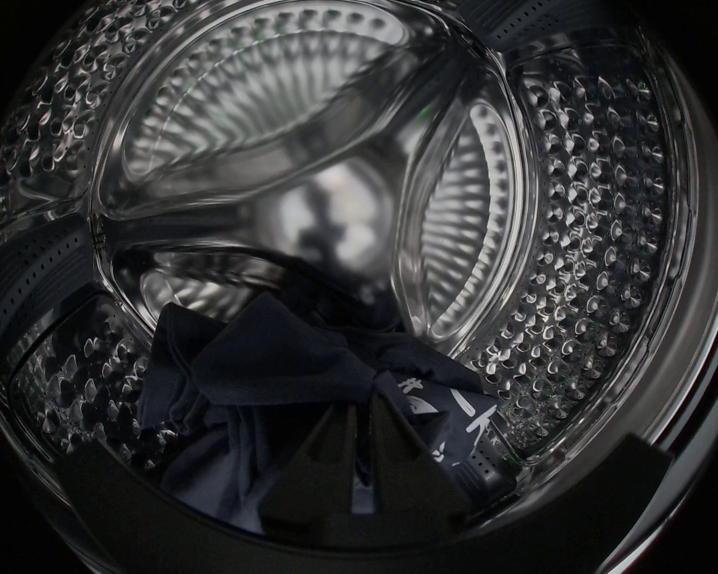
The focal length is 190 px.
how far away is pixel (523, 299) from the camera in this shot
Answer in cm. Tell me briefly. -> It's about 20.8 cm away.
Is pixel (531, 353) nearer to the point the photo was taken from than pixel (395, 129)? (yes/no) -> no
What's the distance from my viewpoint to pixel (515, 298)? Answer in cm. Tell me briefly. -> The depth is 21.7 cm.
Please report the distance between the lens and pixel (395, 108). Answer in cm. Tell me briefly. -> Its depth is about 10.2 cm.
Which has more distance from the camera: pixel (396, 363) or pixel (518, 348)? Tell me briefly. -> It would be pixel (518, 348).
